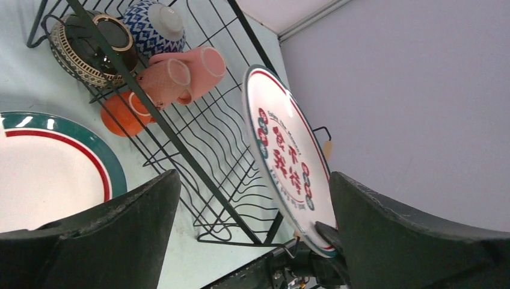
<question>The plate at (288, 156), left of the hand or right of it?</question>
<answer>That's right.</answer>
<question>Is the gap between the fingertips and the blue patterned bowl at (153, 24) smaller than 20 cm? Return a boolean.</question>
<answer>false</answer>
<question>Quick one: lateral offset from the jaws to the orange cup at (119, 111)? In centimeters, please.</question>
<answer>For the orange cup at (119, 111): 18.5 cm left.</answer>
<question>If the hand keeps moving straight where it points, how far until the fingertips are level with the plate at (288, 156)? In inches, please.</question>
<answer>Estimated 3.5 in.</answer>
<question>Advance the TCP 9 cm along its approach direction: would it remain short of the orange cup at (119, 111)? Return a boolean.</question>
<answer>true</answer>
